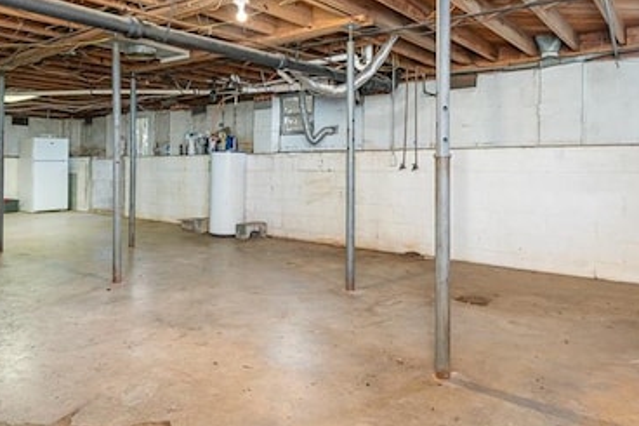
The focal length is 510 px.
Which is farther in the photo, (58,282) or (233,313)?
(58,282)

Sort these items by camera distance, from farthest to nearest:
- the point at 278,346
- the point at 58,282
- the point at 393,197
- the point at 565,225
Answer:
the point at 393,197
the point at 565,225
the point at 58,282
the point at 278,346

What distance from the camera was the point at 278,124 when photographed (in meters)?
7.59

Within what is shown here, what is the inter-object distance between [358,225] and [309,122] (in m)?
1.64

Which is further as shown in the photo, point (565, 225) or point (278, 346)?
point (565, 225)

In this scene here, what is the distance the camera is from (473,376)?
269 centimetres

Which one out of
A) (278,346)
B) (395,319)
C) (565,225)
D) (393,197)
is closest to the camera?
(278,346)

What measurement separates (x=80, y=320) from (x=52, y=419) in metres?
1.34

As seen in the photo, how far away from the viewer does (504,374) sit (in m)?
2.72

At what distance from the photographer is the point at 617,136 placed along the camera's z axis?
16.8ft

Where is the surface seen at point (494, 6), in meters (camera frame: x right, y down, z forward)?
(1.36, -1.63, 3.96)

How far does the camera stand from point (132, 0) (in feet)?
11.3

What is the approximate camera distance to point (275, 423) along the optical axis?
214cm

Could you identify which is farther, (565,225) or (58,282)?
(565,225)

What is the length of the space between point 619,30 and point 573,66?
776 millimetres

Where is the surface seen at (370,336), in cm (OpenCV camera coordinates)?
(30, 73, 321)

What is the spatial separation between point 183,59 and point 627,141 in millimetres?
4468

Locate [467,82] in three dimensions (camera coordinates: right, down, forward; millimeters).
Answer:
(1707, -1529, 5923)

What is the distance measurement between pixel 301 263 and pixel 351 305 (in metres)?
1.62

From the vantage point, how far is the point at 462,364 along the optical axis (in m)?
2.84

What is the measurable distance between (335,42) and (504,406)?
12.6 feet

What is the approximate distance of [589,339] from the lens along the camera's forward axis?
3293mm

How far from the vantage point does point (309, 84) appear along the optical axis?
218 inches
